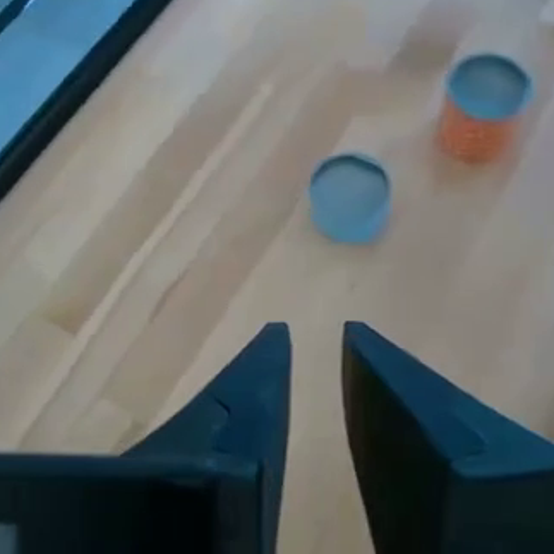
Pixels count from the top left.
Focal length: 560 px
> which way does the grey-topped can near [350, 201] move in the image to get to the orange-labelled can near [482, 105], up or down?
up
> In the picture, would the orange-labelled can near [482, 105] be moved right or left to get to the grey-topped can near [350, 201]?
left
> For grasp planning: is the width of the grey-topped can near [350, 201] more than 50 mm? Return a boolean.
true
